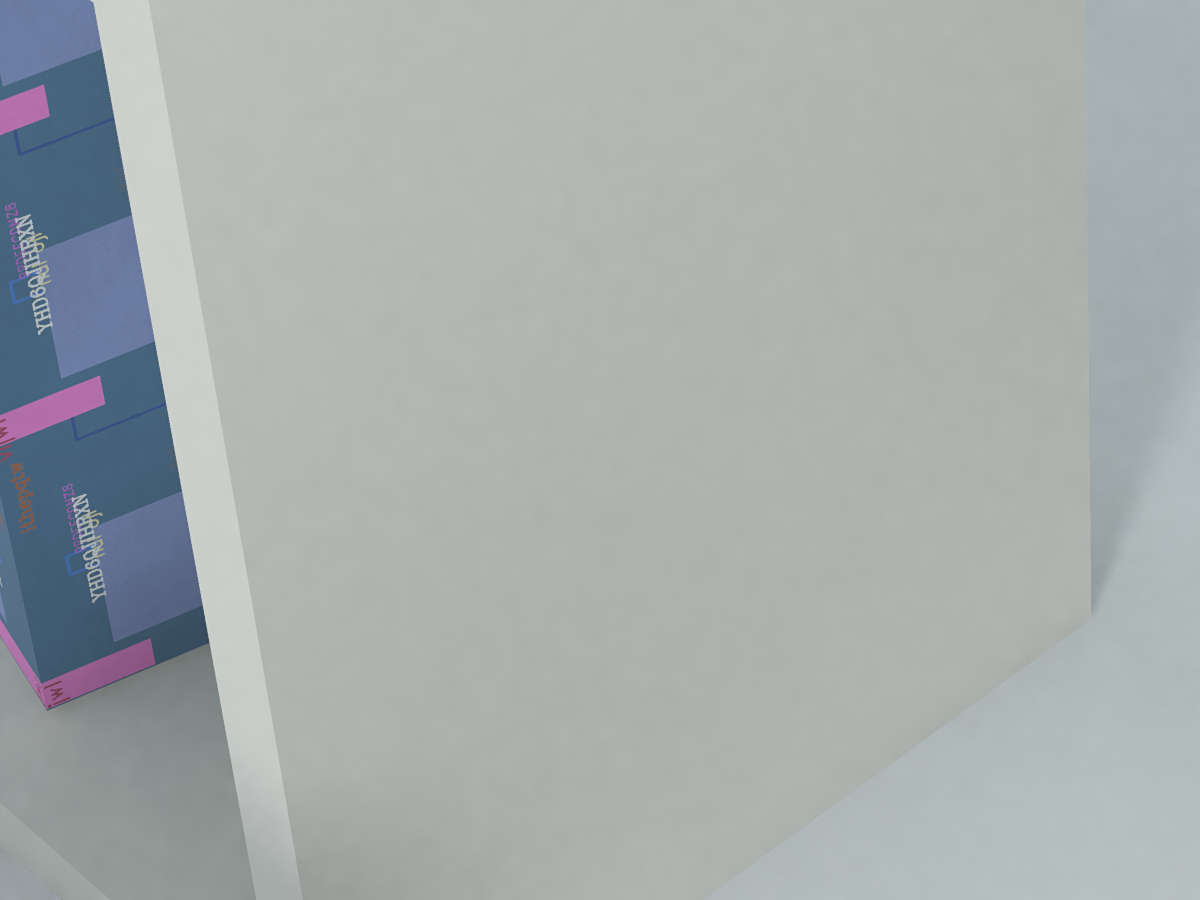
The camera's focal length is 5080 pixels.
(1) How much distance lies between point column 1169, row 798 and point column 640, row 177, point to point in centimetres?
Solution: Around 21.2cm
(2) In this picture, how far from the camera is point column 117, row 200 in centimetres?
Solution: Around 96.3cm
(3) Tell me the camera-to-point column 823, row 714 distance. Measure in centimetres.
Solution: Around 100.5cm
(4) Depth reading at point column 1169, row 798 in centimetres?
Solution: Around 101.9cm
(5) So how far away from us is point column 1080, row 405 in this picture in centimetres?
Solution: Around 101.3cm
